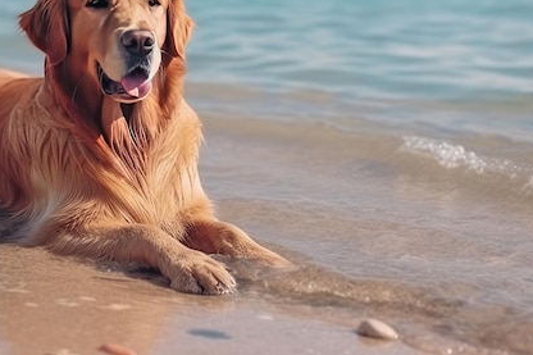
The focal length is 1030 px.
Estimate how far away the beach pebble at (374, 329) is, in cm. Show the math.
Opposite edges: (356, 327), (399, 337)
True size ≈ 14.2 cm
Size in pixels = √((399 − 356)² + (337 − 327)²) = 44 px
Depth = focal length × true size / size in pixels = 1030 × 14.2 / 44 = 332.4 cm
